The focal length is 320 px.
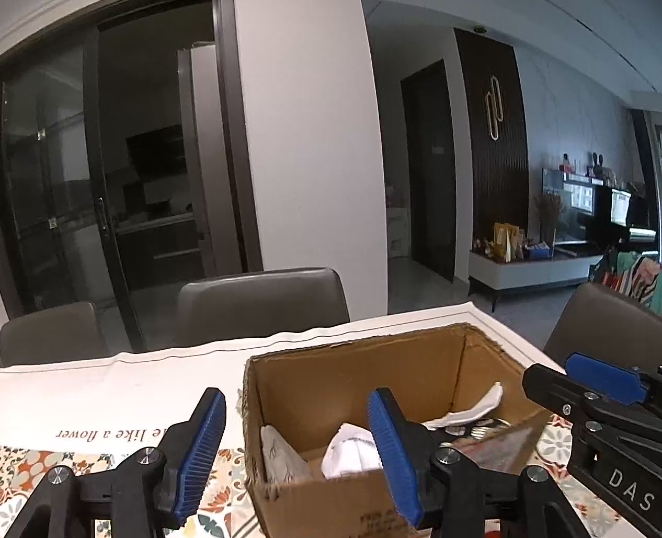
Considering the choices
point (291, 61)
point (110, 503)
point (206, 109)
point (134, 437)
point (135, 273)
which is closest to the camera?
point (110, 503)

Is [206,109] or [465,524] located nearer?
[465,524]

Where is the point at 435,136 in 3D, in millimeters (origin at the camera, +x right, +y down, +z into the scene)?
(1020, -1289, 2808)

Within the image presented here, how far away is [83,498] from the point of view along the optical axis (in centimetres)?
4.8

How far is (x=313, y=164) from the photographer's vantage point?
1.348 m

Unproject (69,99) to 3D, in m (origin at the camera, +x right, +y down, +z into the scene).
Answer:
(-1.264, -0.938, 1.055)

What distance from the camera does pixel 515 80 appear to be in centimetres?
215.7

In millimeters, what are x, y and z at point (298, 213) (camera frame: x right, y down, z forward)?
(-139, -244, 1392)

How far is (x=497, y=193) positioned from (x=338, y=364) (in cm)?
264.7

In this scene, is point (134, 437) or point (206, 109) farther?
point (206, 109)

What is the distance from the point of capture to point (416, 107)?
3024mm

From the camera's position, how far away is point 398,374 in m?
0.315

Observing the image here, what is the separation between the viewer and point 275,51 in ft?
3.821

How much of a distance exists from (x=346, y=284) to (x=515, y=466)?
4.409 ft

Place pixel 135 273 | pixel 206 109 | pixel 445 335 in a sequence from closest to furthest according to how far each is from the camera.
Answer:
pixel 445 335 → pixel 206 109 → pixel 135 273

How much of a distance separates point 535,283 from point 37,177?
3439mm

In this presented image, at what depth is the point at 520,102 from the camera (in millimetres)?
2223

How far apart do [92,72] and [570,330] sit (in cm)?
203.1

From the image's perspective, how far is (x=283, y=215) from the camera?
138.0cm

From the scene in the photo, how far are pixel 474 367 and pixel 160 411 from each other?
17.31 inches

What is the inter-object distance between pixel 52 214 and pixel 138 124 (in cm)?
215.8

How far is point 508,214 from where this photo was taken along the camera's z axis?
2.484 m

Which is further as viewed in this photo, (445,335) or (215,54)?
(215,54)
